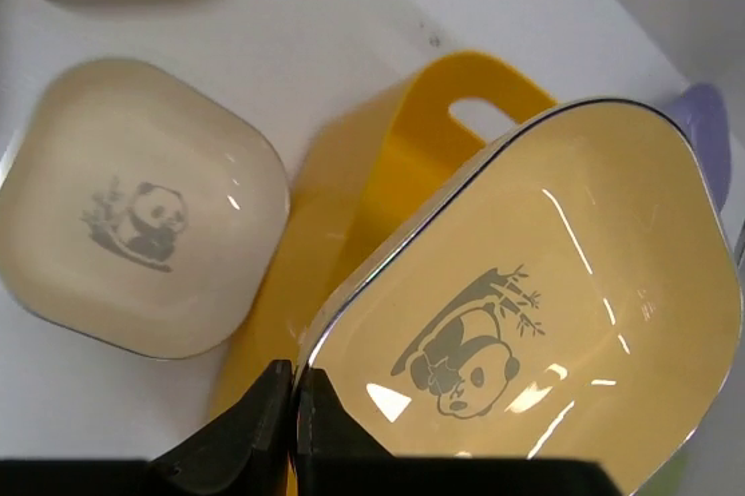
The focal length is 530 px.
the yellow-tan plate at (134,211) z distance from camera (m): 0.304
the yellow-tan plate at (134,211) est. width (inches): 5.8
